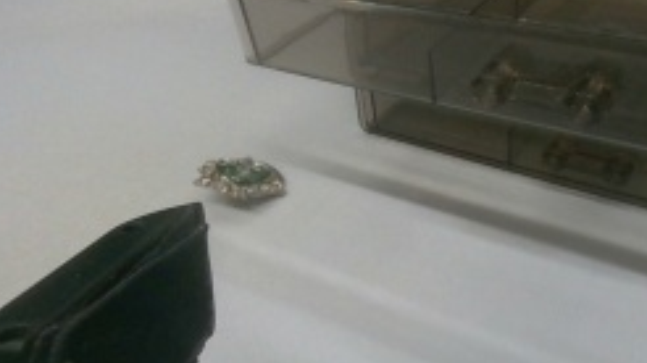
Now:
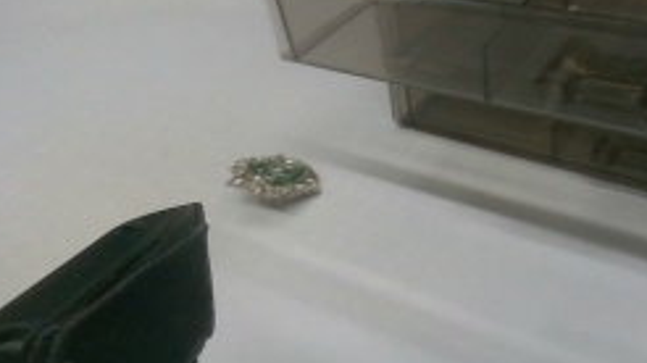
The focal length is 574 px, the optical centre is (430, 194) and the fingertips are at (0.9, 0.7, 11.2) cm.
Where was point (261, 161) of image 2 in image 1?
[229, 163]
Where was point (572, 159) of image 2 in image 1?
[526, 164]
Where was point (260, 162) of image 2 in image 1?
[228, 164]
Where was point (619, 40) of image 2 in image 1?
[550, 46]
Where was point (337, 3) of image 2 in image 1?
[303, 12]
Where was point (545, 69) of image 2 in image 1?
[483, 72]
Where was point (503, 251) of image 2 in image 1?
[458, 249]
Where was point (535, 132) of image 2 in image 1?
[492, 139]
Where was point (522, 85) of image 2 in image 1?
[464, 87]
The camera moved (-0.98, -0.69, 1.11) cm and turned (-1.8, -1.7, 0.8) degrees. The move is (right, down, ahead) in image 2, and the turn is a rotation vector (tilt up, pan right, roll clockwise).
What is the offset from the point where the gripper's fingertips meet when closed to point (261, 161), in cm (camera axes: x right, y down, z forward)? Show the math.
In image 1: (229, 163)
Lens distortion: small
Corrected for the turn = (229, 163) rotated by (1.8, 1.7, -0.8) degrees = (247, 148)
Shift in x = 247 − 261 = -14 px
Pixels from centre = 247 − 430 = -183 px
Depth = (focal length × move right − pixels from centre × move ahead) / shift = (574 × (-0.98) − (-183) × 1.11) / (-14) = (-562.52 − (-203.13)) / (-14) = -359.39 / (-14) = 25.7 cm
Right of the camera = (x − centre x) × depth / focal length = (261 − 430) × 25.7 / 574 = -7.6 cm
Down from the camera = (y − centre y) × depth / focal length = (161 − 194) × 25.7 / 574 = -1.5 cm
From the fingertips = (right, down, depth) − fingertips = (-7.6, -1.5, 25.7) − (0.9, 0.7, 11.2) = (-8.5, -2.2, 14.5) cm
If I closed now, would that point be between the fingertips? no
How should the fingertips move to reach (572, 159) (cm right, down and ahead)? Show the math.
In image 1: (526, 164)
Lens distortion: small
Corrected for the turn = (526, 164) rotated by (1.8, 1.7, -0.8) degrees = (543, 144)
Shift in x = 543 − 572 = -29 px
Pixels from centre = 543 − 430 = 113 px
Depth = (focal length × move right − pixels from centre × move ahead) / shift = (574 × (-0.98) − 113 × 1.11) / (-29) = (-562.52 − 125.43) / (-29) = -687.95 / (-29) = 23.7 cm
Right of the camera = (x − centre x) × depth / focal length = (572 − 430) × 23.7 / 574 = 5.9 cm
Down from the camera = (y − centre y) × depth / focal length = (159 − 194) × 23.7 / 574 = -1.4 cm
From the fingertips = (right, down, depth) − fingertips = (5.9, -1.4, 23.7) − (0.9, 0.7, 11.2) = (5.0, -2.1, 12.5) cm
If I closed now, would that point be between the fingertips? no
